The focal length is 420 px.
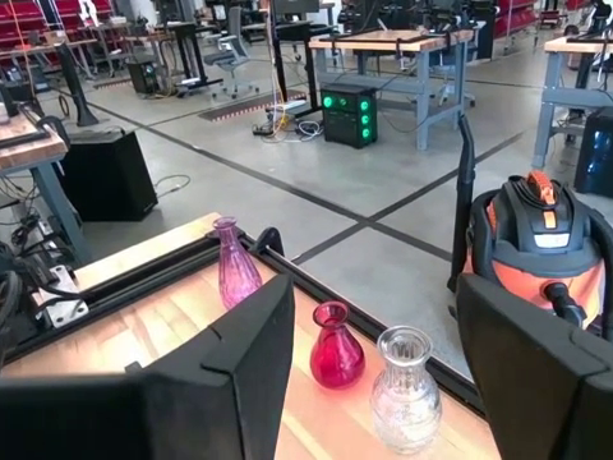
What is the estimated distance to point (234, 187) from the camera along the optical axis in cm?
322.6

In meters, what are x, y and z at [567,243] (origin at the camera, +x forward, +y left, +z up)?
(1.300, -0.851, -0.044)

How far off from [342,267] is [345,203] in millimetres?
720

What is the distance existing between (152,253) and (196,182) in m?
2.676

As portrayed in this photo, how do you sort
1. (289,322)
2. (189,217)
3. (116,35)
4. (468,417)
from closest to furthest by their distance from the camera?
1. (289,322)
2. (468,417)
3. (189,217)
4. (116,35)

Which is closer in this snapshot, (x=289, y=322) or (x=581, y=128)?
(x=289, y=322)

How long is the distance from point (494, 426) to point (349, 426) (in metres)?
0.424

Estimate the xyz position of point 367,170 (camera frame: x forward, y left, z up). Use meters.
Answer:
(3.198, -0.472, 0.460)

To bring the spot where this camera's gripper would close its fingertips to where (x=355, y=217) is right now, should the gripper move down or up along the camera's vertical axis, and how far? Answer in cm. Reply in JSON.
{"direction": "up", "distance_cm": 9.4}

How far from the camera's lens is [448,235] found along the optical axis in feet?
7.478

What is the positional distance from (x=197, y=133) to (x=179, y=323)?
419.5 centimetres

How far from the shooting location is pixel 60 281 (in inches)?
28.97

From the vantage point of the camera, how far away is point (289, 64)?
5216 millimetres

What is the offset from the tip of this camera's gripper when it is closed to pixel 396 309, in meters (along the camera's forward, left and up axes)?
(1.718, -0.384, -0.336)

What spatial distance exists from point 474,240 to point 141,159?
92.67 inches

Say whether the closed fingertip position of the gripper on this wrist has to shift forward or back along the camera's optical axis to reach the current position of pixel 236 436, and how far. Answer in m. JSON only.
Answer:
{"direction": "back", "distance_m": 0.045}

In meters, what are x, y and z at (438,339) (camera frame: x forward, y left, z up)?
(1.641, -0.532, -0.438)

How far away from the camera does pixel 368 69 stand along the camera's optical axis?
3.821 m

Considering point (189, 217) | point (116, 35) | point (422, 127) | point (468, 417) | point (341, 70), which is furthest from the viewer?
point (116, 35)

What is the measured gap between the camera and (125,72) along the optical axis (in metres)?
6.552

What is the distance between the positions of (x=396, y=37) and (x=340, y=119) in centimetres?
80.5

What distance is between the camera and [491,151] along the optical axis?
10.563 feet

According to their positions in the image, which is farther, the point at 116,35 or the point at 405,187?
the point at 116,35

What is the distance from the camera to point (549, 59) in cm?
262.9

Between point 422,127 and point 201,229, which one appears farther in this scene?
point 422,127

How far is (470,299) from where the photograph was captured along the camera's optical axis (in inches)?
3.59

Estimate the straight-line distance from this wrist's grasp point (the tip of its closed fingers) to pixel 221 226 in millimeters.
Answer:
539
